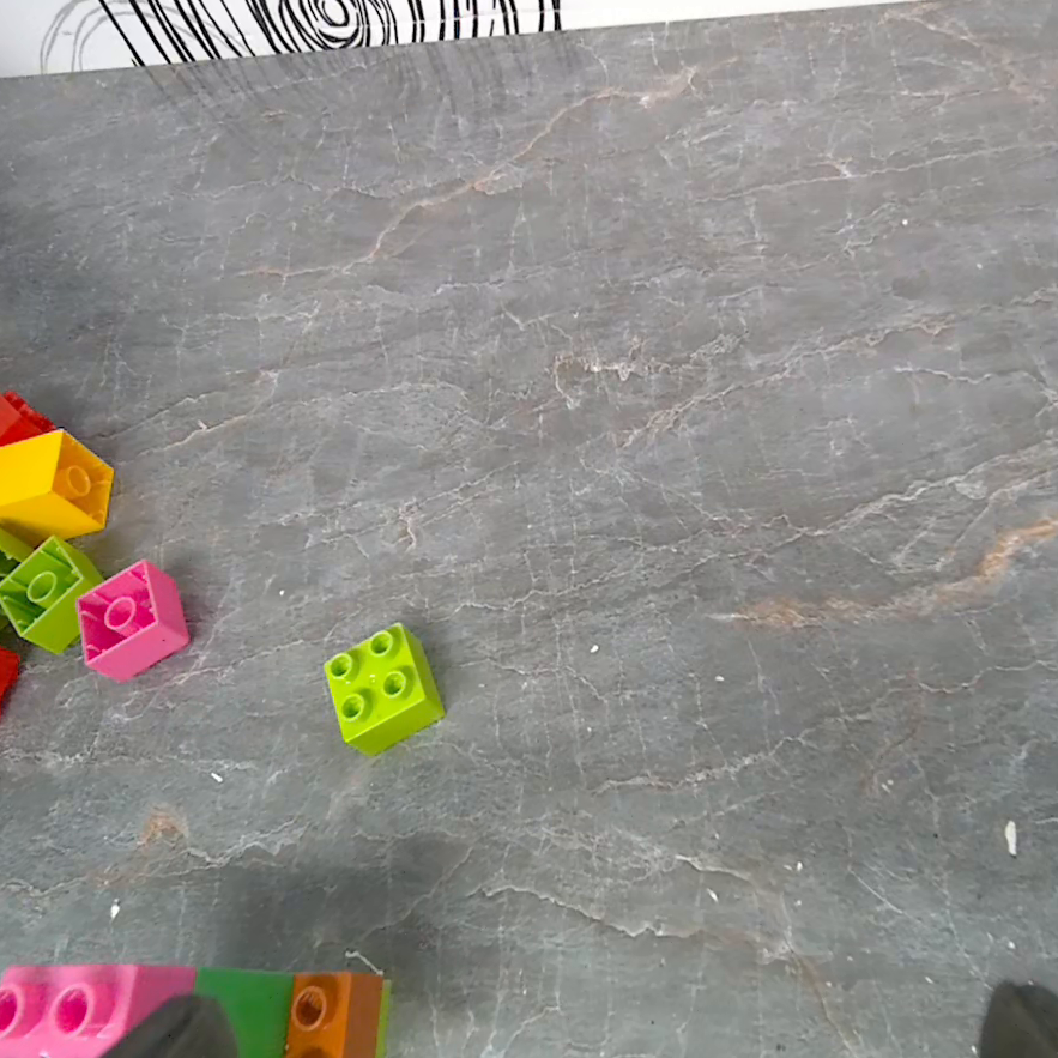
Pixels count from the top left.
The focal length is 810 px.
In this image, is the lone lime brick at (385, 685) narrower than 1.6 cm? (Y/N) N
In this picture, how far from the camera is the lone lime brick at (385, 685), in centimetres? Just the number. 28
